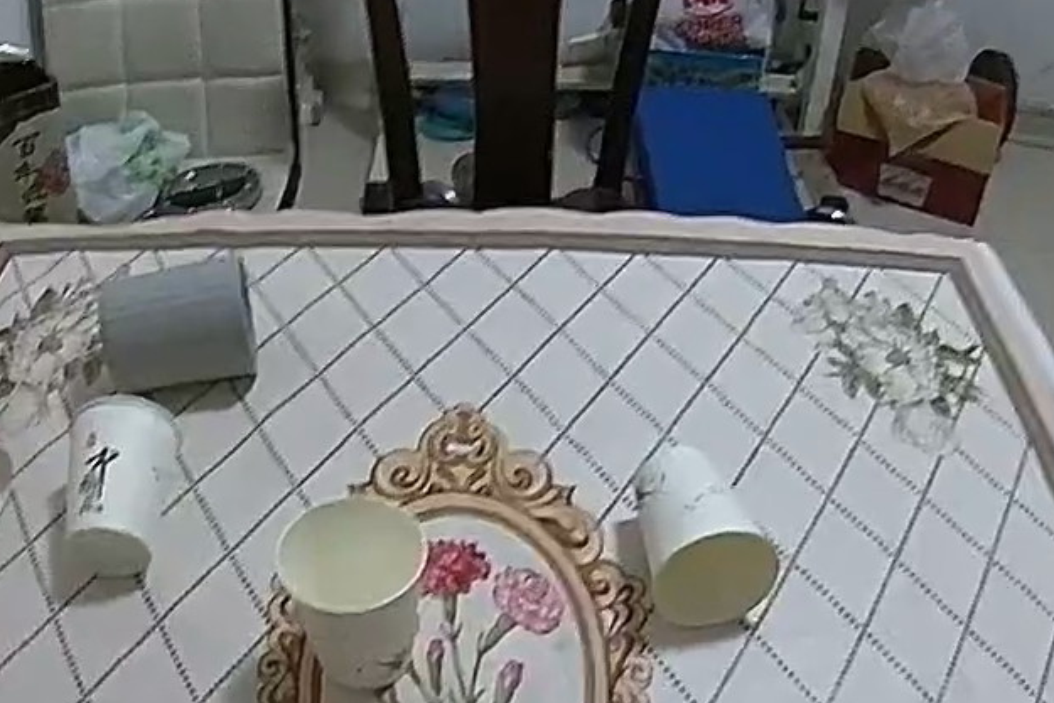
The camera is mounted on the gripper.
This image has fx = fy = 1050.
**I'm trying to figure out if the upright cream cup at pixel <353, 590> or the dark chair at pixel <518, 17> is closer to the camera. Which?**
upright cream cup

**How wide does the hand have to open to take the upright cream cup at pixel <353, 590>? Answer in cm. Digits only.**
6.7

